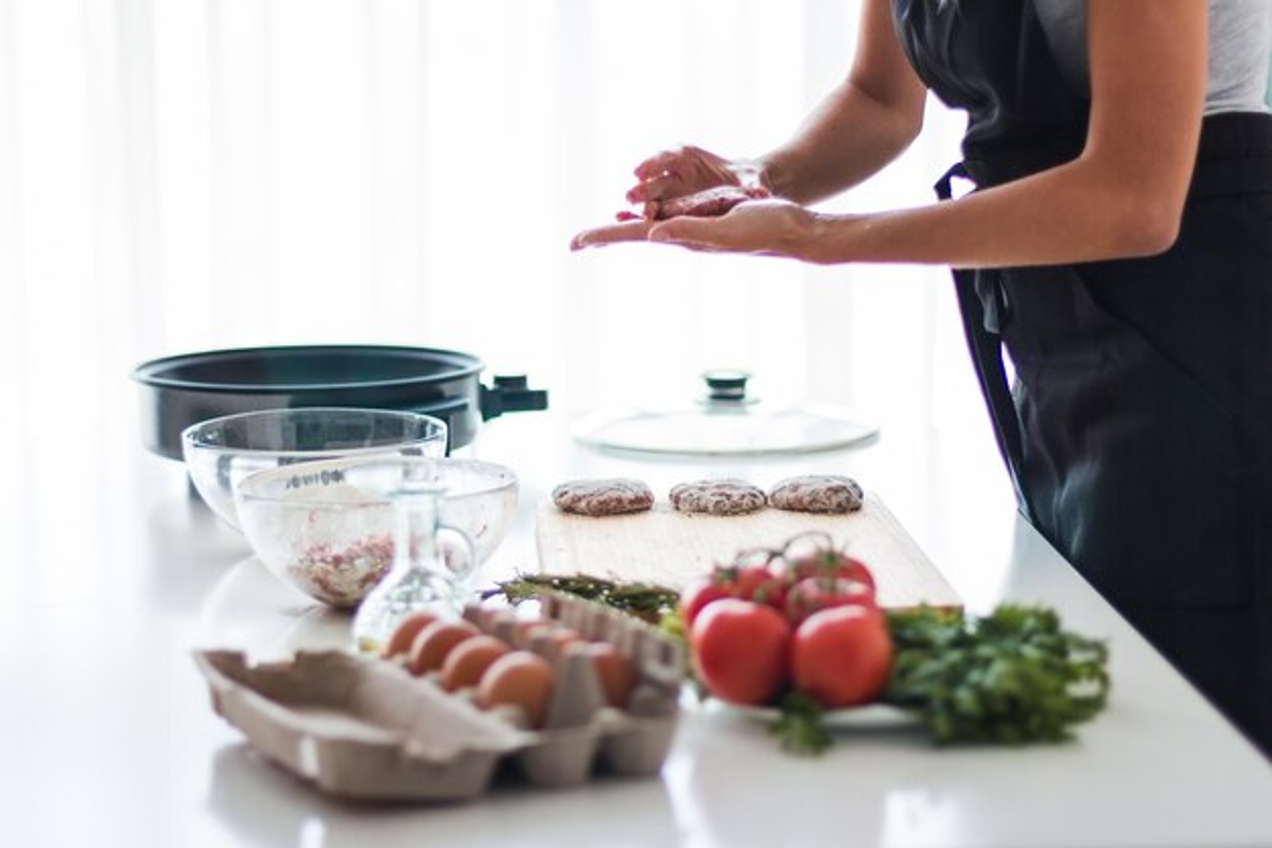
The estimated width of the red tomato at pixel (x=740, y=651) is seven centimetres.
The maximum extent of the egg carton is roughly twenty-seven centimetres.
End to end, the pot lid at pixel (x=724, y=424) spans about twenty-eight centimetres.
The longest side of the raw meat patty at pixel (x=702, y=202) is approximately ten centimetres.
